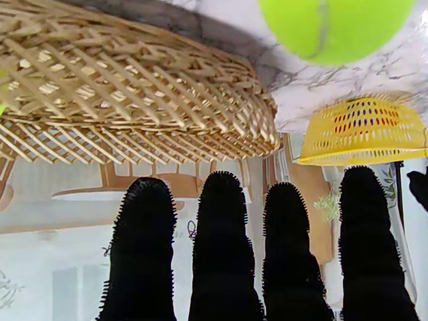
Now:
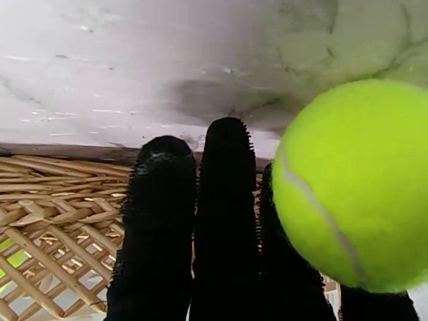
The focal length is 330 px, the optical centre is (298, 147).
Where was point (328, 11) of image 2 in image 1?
out of view
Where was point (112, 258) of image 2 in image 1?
[101, 79]
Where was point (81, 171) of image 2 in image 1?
[67, 10]
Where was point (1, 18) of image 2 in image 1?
out of view
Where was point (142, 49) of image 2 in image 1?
out of view
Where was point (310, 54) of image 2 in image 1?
out of view
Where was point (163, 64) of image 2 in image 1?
out of view
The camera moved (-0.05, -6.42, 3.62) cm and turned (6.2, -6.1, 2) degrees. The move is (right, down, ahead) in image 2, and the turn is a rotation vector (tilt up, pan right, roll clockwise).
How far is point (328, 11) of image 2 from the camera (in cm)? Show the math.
Same point in image 1: out of view, so can't triangulate
Estimated depth ≈ 7.3 cm
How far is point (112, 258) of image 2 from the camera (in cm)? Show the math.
Same point in image 1: (101, 79)
Lens distortion: small
Without the rotation = (101, 79) rotated by (-6.2, 6.1, -2) degrees = (147, 124)
Shift in y = 124 − 258 = -134 px
Pixels from centre = 124 − 147 = -23 px
Depth = (focal length × move down − pixels from centre × move ahead) / shift = (330 × (-6.42) − (-23) × 3.62) / (-134) = (-2118.6 − (-83.26)) / (-134) = -2035.34 / (-134) = 15.2 cm
